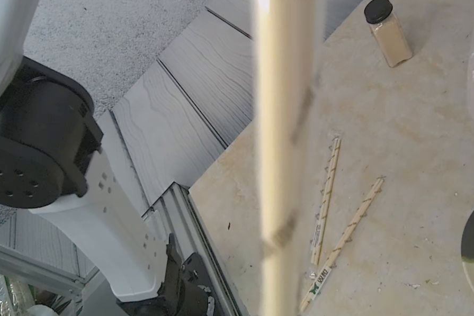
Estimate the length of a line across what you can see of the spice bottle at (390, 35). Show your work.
Physical size ≈ 10.7 cm
Edge pixels: (372, 0), (403, 61)
Size in the image = sqrt((403 - 372)^2 + (61 - 0)^2) = 68 px
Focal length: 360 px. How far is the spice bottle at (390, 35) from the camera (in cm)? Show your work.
Distance = focal length * physical size / size in the image = 360 * 10.7 / 68 = 56.6 cm
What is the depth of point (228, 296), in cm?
52.9
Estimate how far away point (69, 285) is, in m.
0.712
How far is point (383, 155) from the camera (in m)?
0.514
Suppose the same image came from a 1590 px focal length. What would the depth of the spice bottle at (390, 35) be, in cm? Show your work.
Distance = focal length * physical size / size in the image = 1590 * 10.7 / 68 = 250.2 cm
